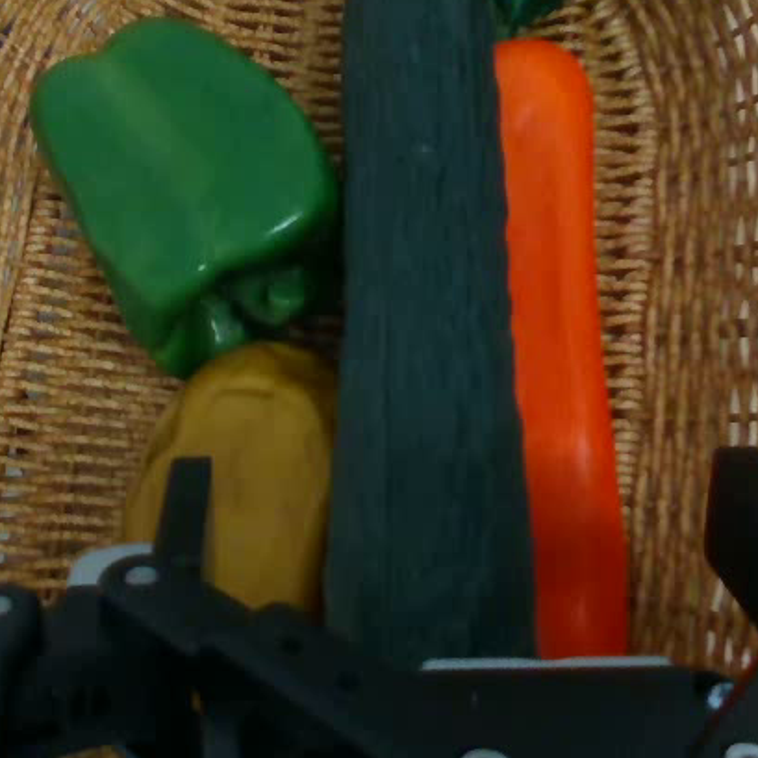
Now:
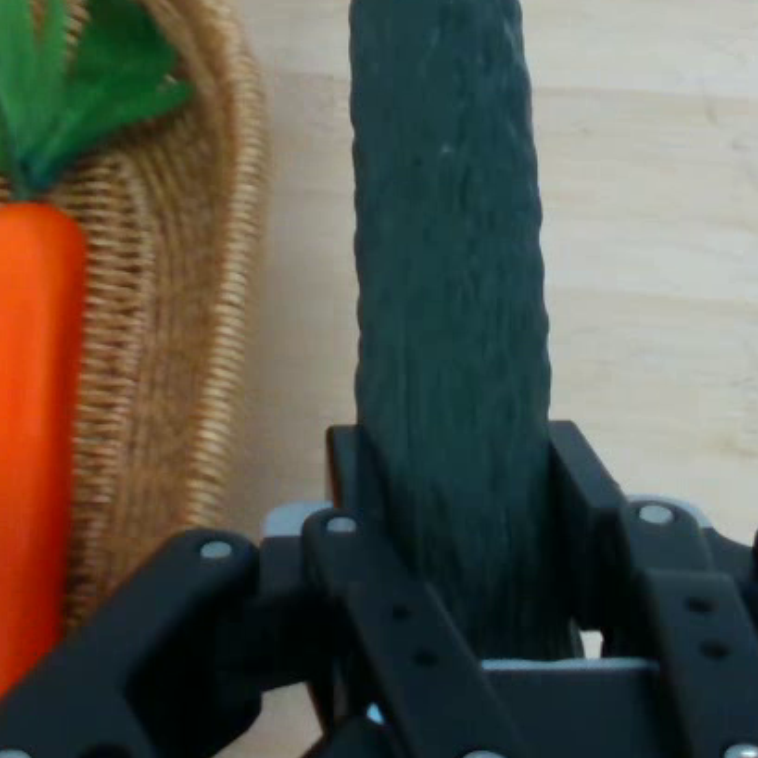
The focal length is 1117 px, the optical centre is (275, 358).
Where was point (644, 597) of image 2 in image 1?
on the gripper
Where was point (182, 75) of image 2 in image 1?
out of view
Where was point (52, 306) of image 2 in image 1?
[584, 164]
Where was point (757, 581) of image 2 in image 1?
out of view
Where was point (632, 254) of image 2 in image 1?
out of view
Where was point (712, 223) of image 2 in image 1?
out of view
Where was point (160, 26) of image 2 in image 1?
out of view
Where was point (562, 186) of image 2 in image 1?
out of view
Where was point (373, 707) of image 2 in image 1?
on the gripper
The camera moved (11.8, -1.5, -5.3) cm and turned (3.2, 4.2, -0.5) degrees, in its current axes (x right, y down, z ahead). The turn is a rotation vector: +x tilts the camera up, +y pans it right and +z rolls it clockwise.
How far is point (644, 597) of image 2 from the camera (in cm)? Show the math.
Same point in image 1: it moves with the camera, so can't triangulate
Depth by eye ≈ 12.1 cm
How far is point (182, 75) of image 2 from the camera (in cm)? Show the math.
Same point in image 1: out of view, so can't triangulate
Depth by eye ≈ 35.9 cm
